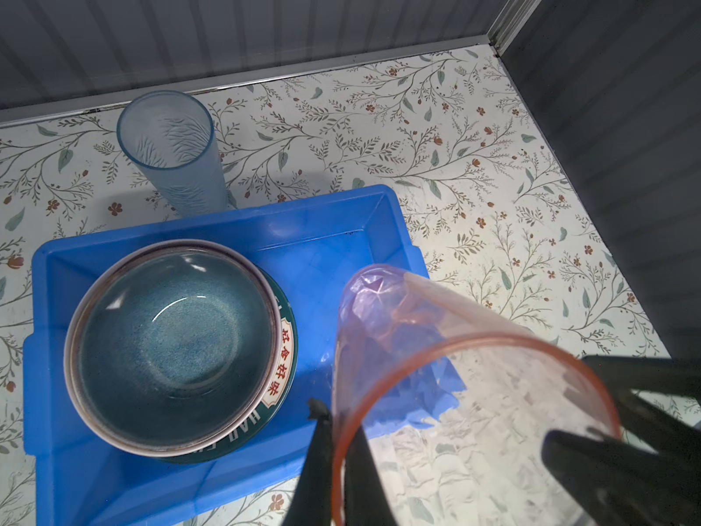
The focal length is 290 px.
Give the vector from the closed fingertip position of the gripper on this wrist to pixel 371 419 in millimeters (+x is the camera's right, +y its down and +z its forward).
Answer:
(13, 9, 28)

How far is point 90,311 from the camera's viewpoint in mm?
207

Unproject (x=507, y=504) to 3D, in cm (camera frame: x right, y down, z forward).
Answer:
(5.7, 8.2, 11.1)

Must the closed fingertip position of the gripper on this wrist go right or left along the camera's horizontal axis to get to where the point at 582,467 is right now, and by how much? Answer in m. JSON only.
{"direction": "right", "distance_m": 0.069}

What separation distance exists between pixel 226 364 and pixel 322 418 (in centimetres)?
22.3

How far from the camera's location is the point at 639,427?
10.6cm

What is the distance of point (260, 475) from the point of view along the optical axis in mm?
248

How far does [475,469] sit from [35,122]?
59.7 centimetres

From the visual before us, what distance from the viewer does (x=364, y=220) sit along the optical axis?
1.335 feet

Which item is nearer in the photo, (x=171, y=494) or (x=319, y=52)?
(x=171, y=494)

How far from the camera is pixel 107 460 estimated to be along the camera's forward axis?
279 mm

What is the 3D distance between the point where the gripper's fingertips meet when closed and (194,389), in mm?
223

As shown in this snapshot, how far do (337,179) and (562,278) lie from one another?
389 millimetres

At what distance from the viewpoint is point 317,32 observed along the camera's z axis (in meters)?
0.487

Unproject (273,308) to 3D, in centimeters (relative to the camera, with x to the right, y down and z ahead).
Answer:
(-6.8, 3.7, 25.5)

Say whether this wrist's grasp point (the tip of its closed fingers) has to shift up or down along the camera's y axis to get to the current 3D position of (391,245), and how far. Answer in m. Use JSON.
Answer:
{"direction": "up", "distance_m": 0.071}

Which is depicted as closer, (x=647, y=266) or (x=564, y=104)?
(x=647, y=266)

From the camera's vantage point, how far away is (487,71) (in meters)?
0.588

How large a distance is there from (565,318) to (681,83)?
0.352 meters

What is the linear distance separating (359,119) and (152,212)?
13.37 inches

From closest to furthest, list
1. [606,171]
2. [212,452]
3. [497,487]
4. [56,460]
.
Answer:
1. [497,487]
2. [56,460]
3. [212,452]
4. [606,171]

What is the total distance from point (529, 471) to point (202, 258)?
24.7cm

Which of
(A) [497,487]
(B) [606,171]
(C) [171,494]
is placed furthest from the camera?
(B) [606,171]

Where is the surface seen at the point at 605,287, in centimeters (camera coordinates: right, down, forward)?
(41.6, 3.7, 50.4)

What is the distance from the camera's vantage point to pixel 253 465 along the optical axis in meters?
0.268

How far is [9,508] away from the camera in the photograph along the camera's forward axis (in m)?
0.275

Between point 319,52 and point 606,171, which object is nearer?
point 319,52
